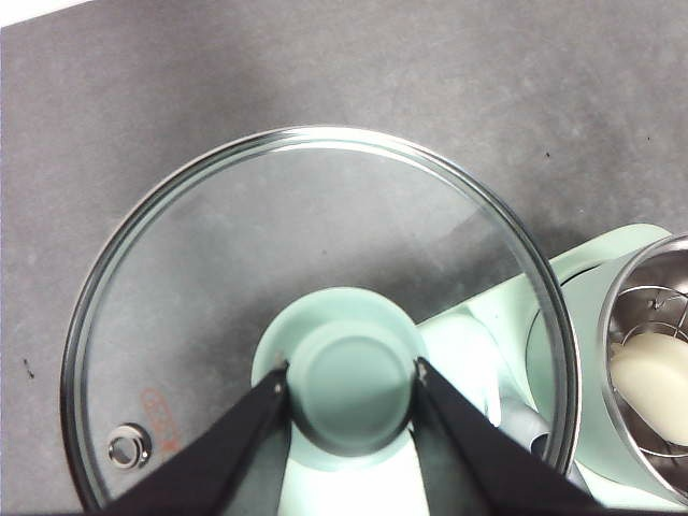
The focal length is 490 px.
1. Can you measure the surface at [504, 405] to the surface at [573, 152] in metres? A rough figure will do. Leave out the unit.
0.28
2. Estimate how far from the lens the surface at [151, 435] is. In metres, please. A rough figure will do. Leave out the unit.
0.35
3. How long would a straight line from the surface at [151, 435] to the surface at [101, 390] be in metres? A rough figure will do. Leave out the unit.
0.05
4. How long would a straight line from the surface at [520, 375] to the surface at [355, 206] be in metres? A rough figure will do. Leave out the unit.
0.18
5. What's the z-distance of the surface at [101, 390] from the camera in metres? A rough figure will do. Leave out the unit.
0.36
